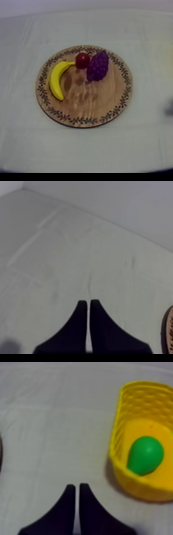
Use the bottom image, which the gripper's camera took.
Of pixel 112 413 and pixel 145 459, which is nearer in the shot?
pixel 145 459

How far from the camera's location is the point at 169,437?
378 mm

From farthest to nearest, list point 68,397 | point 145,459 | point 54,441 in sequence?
1. point 68,397
2. point 54,441
3. point 145,459

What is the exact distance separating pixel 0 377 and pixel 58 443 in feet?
1.026

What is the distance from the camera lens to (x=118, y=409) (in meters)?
0.273

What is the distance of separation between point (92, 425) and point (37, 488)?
0.177 meters

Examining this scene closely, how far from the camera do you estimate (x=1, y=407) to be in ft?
1.338

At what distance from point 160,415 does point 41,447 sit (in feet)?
0.888

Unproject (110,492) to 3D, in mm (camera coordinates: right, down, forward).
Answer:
(44, 77, 311)

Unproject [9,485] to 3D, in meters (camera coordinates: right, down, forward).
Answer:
(-0.143, 0.068, 0.309)

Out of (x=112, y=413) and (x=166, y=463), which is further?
(x=112, y=413)

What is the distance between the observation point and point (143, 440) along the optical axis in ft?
0.989

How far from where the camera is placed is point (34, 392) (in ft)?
1.429

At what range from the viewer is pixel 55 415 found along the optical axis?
396 mm

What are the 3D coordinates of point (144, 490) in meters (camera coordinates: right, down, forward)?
(0.080, 0.058, 0.235)

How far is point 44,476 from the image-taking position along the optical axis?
32.0 centimetres

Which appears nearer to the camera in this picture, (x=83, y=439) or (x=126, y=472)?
(x=126, y=472)

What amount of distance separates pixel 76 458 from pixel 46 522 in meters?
0.273

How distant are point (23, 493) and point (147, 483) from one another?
21.4 centimetres

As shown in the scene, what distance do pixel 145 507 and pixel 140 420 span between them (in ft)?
0.649

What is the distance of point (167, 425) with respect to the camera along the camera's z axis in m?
0.385

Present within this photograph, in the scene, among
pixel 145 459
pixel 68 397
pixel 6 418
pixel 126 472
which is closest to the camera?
pixel 126 472

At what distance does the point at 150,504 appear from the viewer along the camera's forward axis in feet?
0.984
